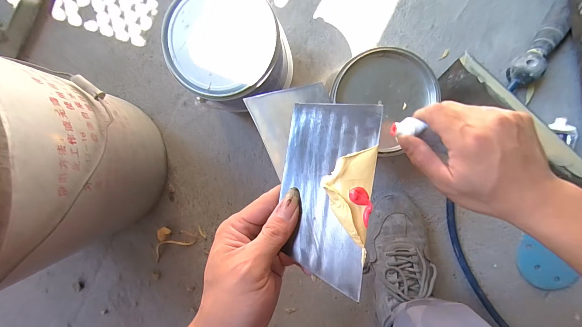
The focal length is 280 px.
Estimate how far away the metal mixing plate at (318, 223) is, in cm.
21.7
